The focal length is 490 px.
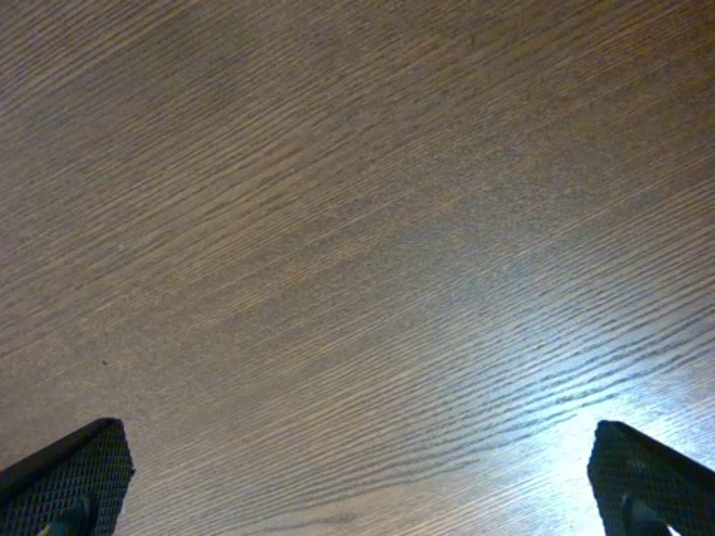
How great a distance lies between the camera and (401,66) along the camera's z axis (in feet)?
0.751

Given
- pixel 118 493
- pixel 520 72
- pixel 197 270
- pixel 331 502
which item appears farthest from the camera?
pixel 331 502

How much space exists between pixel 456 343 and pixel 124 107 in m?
0.204

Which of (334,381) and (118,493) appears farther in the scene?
(334,381)

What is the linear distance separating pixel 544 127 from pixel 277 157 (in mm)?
130

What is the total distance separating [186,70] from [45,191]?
9.5cm

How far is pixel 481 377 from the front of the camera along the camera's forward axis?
256mm

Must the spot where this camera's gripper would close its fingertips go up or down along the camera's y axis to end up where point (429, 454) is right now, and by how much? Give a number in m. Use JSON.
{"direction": "down", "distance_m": 0.068}

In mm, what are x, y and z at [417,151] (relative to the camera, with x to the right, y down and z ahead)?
(30, -57, 236)

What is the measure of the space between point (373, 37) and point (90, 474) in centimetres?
21.1

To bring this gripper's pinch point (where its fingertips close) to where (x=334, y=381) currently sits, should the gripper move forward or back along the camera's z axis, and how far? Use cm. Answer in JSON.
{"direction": "forward", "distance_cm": 16.3}

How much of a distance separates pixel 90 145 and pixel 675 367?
321 millimetres

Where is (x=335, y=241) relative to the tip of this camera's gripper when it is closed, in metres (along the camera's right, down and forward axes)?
(-0.010, -0.048, 0.150)

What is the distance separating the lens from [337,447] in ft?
0.868

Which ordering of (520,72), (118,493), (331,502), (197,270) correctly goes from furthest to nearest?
(331,502) > (197,270) > (520,72) > (118,493)

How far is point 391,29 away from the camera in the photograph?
0.226m

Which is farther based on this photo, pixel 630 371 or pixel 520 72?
pixel 630 371

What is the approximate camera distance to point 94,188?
0.241 meters

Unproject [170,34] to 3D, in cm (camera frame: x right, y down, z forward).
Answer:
(-8.9, -11.1, 22.8)

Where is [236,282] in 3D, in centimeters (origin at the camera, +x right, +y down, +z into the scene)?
(-6.2, 0.7, 24.9)

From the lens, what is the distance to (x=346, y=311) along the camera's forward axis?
0.824 ft

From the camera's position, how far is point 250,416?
26.2 cm

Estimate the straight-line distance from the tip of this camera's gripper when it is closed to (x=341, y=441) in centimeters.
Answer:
17.9

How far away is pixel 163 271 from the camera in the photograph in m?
0.249

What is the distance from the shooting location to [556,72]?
0.228 meters

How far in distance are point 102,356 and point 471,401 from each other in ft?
0.654
